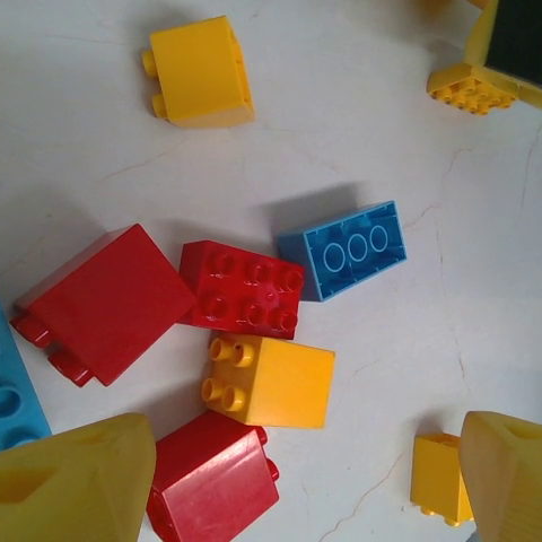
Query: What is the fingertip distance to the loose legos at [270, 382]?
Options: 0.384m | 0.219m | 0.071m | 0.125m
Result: 0.071m
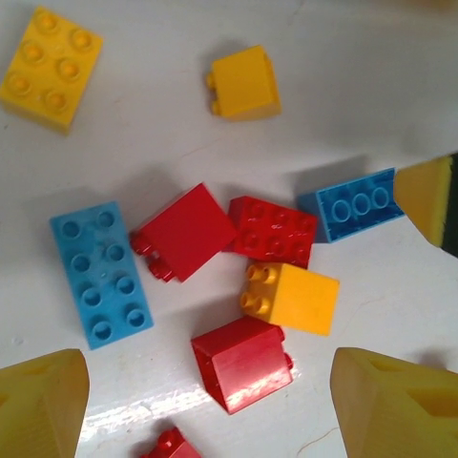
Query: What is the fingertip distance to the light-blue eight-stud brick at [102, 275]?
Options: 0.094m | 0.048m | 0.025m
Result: 0.094m
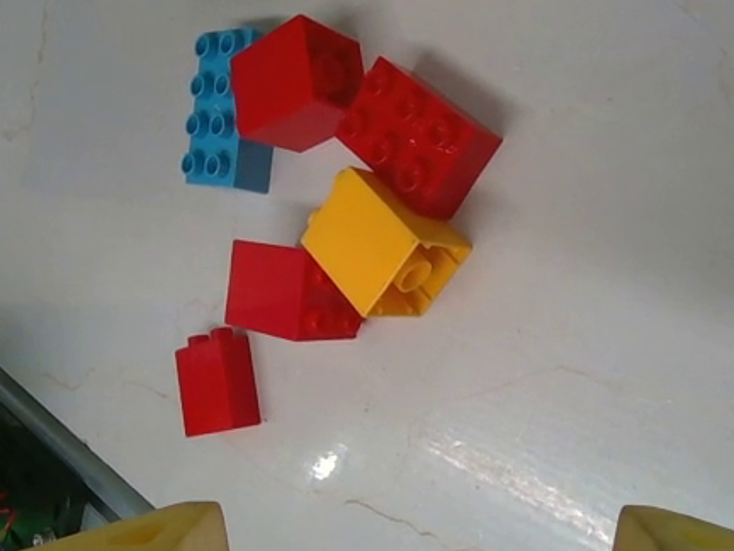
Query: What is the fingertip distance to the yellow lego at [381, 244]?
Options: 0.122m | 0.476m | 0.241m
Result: 0.122m
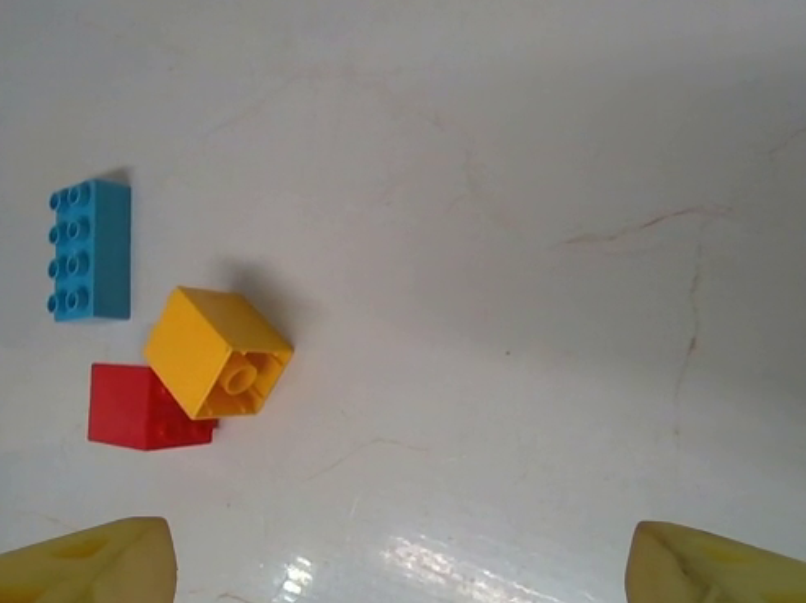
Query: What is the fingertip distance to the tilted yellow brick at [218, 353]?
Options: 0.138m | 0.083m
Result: 0.138m
